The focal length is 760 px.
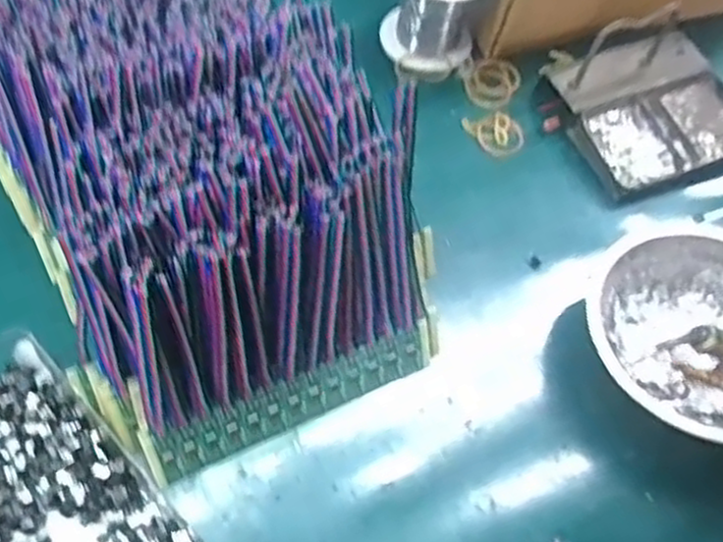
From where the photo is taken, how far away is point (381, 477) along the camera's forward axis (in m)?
0.396

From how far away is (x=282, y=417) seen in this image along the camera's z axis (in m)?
0.396

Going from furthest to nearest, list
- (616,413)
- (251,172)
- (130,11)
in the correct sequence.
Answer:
(616,413)
(130,11)
(251,172)

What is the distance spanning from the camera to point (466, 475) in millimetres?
405

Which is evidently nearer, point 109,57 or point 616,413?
point 109,57

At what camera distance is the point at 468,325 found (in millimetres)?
455

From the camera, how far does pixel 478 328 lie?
0.452 m

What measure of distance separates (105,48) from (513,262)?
26.9 cm

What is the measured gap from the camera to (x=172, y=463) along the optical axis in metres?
0.369

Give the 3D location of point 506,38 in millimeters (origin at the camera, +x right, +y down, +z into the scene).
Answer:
(96, -158, 550)

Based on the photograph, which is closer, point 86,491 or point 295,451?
point 86,491

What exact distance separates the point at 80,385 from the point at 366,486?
6.25 inches

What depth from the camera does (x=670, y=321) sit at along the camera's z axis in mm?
465

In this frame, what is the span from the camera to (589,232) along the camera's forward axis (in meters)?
0.492

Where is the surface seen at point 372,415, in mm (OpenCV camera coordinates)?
(5, 80, 415)

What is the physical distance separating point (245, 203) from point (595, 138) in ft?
0.970

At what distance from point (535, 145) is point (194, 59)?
0.848ft

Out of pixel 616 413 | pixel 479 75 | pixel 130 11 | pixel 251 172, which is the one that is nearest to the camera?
pixel 251 172

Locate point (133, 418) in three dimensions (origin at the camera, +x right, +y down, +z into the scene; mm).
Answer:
(-117, 76, 371)

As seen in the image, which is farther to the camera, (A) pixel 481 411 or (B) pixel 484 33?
(B) pixel 484 33

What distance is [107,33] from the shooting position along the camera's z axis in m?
0.377

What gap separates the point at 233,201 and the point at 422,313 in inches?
5.46

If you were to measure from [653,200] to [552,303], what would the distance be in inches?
4.41
